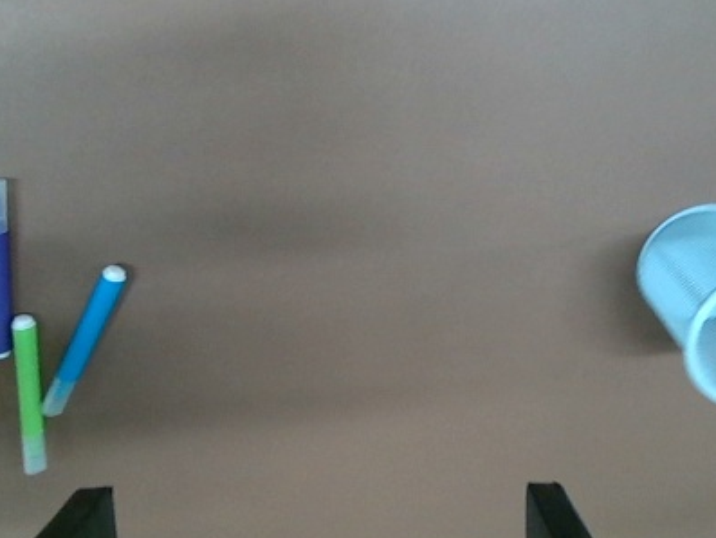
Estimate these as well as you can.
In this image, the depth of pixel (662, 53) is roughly 15.9 inches.
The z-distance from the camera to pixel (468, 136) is 16.9 inches.
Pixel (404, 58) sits 16.3 inches from the camera.
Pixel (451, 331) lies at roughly 19.0 inches from the camera.
